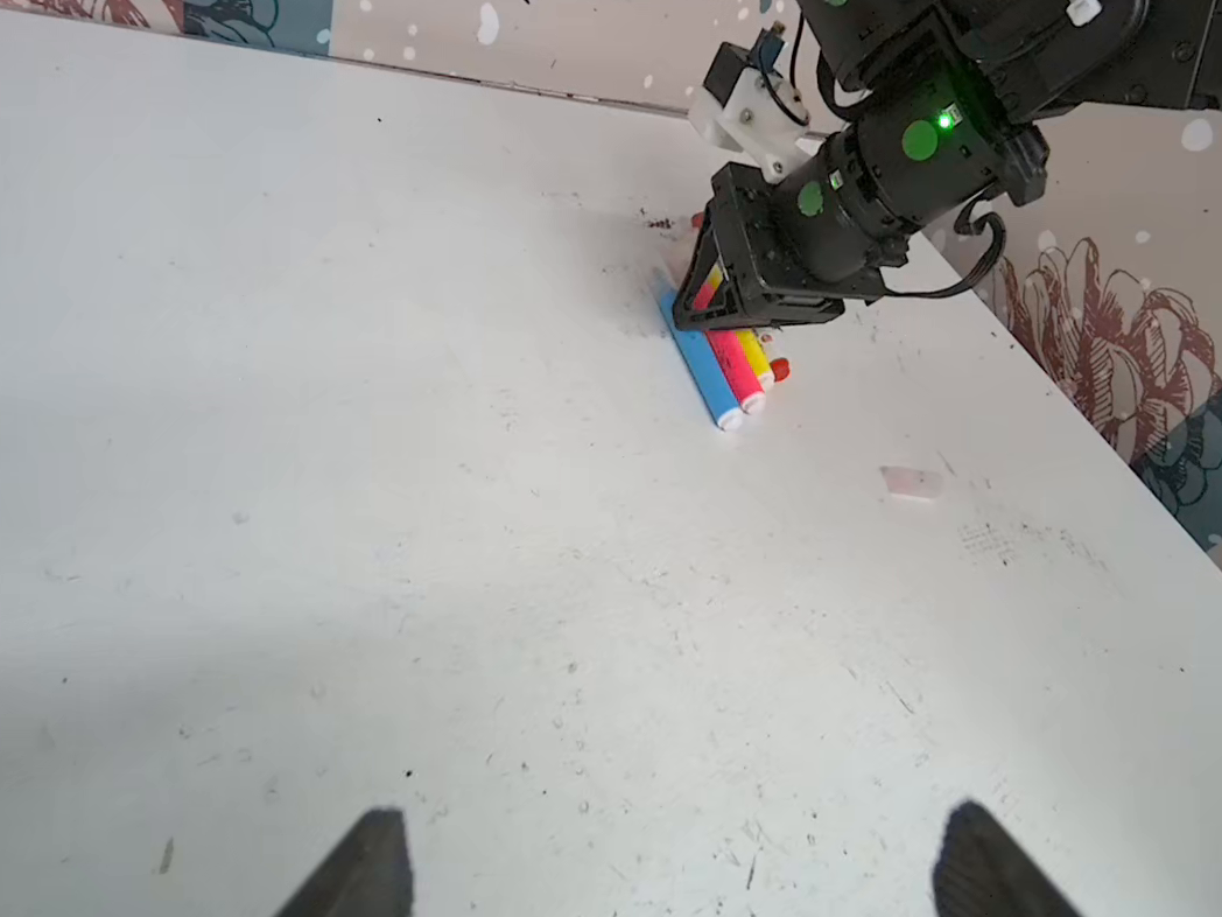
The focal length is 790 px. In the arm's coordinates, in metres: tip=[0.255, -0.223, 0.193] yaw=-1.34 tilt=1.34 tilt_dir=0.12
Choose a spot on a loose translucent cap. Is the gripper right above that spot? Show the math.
Loose translucent cap: at (910, 483)
Going straight down, the gripper lands: below the image
Gap right in the image: about 0.251 m
Gap up in the image: about 0.294 m
Image right, in the arm's axes = (cos(yaw), sin(yaw)) = (cos(-1.34), sin(-1.34)) = (0.229, -0.973)
Image up, in the arm's axes = (-sin(yaw), cos(yaw)) = (0.973, 0.229)
Move = gap right * image right + gap up * image up = 0.251 * (0.229, -0.973) + 0.294 * (0.973, 0.229) = (0.344, -0.177) m
Goal = tip + move = (0.255, -0.223) + (0.344, -0.177) = (0.599, -0.400) m
Distance to move = sqrt(0.344^2 + (-0.177)^2) = 0.387 m
Lined up (within 0.02 m)? 0.387 >= 0.02, so no
